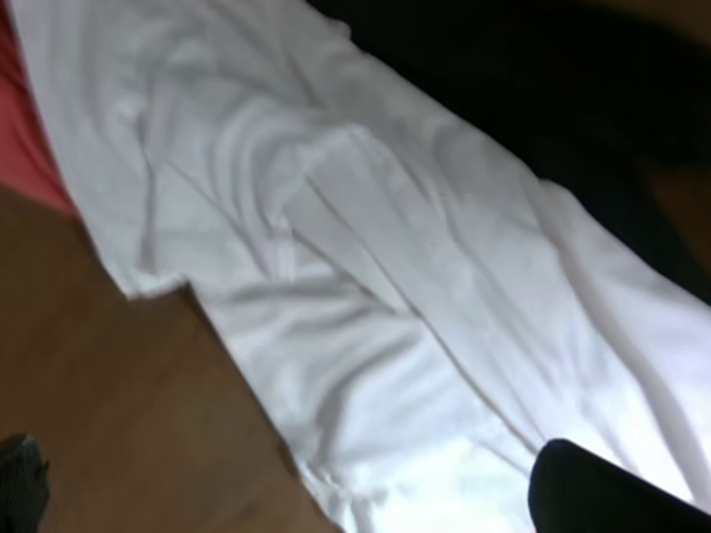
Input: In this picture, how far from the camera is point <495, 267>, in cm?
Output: 28.9 cm
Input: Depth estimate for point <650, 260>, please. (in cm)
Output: 32.4 cm
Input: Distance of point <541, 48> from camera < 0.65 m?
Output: yes
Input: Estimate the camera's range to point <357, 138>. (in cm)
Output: 27.5 cm
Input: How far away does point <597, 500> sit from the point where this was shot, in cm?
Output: 8.1 cm
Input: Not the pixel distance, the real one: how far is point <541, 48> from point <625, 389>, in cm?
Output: 20.3 cm
